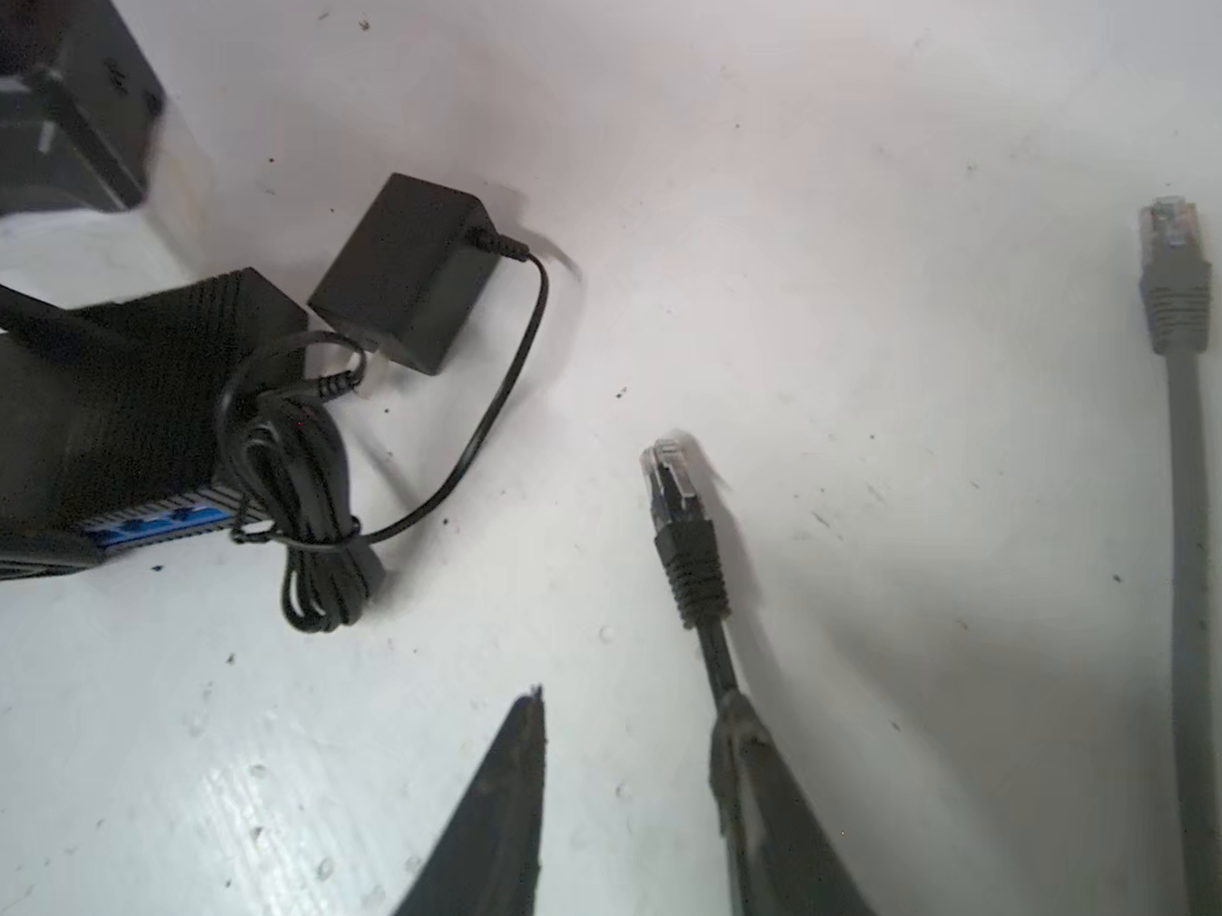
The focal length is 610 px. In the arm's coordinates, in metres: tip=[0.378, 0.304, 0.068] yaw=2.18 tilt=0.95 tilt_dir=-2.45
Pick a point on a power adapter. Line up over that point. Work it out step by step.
Power adapter: at (411, 277)
Going straight down, the gripper lands at: (651, 717)
Gap right in the image ≈ -0.065 m
Gap up in the image ≈ 0.106 m
Image right, in the arm's axes = (cos(yaw), sin(yaw)) = (cos(2.18), sin(2.18)) = (-0.572, 0.820)
Image up, in the arm's axes = (-sin(yaw), cos(yaw)) = (-0.820, -0.572)
Move = gap right * image right + gap up * image up = -0.065 * (-0.572, 0.820) + 0.106 * (-0.820, -0.572) = (-0.050, -0.114) m
Goal = tip + move = (0.378, 0.304) + (-0.050, -0.114) = (0.328, 0.190) m
Length of the move = sqrt((-0.050)^2 + (-0.114)^2) = 0.124 m
Already lined up (within 0.02 m)? 0.124 >= 0.02, so no
